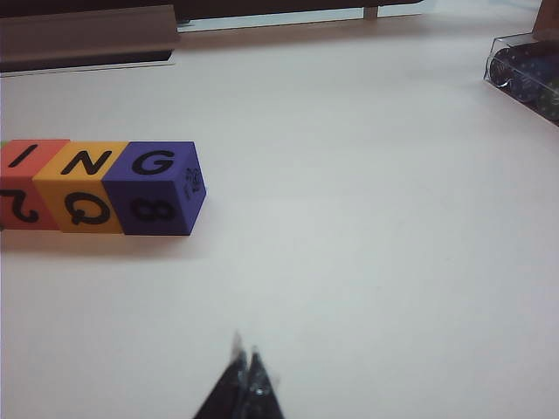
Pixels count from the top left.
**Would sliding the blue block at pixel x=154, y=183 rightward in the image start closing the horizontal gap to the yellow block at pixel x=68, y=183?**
no

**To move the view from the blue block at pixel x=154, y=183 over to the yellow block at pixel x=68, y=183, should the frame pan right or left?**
left

